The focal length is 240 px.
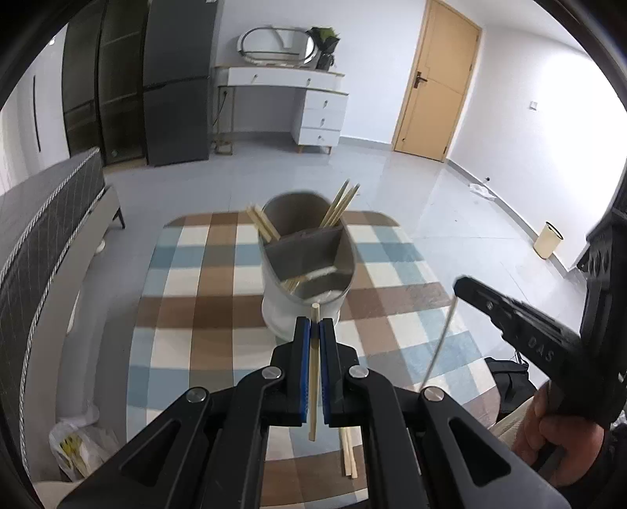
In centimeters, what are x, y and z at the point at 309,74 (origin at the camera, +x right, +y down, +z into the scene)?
(-2.3, -136.8, 132.0)

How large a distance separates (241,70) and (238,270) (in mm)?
1559

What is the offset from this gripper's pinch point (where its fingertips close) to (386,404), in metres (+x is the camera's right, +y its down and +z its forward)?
(0.022, 0.006, -0.069)

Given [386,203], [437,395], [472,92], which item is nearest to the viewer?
[437,395]

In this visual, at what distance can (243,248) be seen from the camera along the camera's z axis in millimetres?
459

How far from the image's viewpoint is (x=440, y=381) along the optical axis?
1.034 ft

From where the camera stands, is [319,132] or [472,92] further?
[472,92]

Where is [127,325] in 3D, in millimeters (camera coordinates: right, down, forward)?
(-626, 197, 620)

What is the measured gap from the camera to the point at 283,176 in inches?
58.87

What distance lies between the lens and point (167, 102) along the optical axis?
1.117 metres

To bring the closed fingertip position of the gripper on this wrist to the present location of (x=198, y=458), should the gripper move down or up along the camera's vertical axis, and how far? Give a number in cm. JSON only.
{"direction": "down", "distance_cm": 1.9}

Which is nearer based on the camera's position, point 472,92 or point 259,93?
point 259,93

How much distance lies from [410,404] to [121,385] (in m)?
0.792

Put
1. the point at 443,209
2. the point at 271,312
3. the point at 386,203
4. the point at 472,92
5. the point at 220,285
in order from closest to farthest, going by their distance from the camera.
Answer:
the point at 271,312, the point at 220,285, the point at 386,203, the point at 443,209, the point at 472,92

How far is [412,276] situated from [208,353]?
0.408 metres

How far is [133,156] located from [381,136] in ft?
8.109

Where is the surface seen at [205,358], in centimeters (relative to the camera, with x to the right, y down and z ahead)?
(-14.9, 12.8, 29.4)

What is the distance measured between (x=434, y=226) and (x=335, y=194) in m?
0.655

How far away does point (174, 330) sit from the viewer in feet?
1.024

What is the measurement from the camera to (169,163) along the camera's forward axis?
1.456 meters

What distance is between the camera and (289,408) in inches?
2.56

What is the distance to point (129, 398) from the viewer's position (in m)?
0.220

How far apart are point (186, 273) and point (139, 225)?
886 millimetres

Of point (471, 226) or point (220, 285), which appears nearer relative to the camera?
point (220, 285)

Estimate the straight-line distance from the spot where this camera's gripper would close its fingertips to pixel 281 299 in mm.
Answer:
138

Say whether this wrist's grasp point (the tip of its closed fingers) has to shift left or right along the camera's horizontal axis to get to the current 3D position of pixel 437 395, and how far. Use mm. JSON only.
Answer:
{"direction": "right", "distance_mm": 40}

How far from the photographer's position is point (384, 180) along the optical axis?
1736 millimetres
